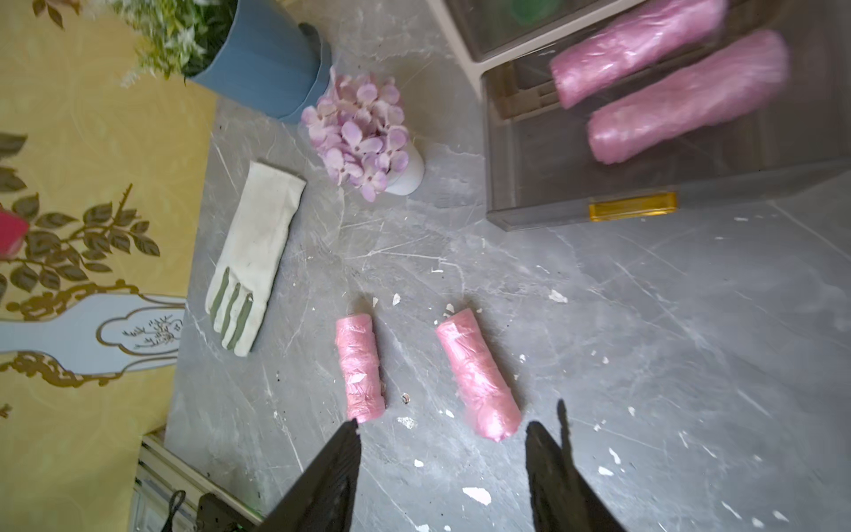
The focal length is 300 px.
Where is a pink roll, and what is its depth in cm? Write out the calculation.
Position in the image: (494, 416)
Opposite edges: (458, 386), (497, 368)
Apparent size = sqrt((497 - 458)**2 + (386 - 368)**2) = 43 px
Physical size ~ 3.6 cm
Distance = focal length * physical size / apparent size = 300 * 3.6 / 43 = 25.1 cm
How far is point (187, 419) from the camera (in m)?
0.494
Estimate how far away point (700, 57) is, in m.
0.221
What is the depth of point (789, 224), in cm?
20.1
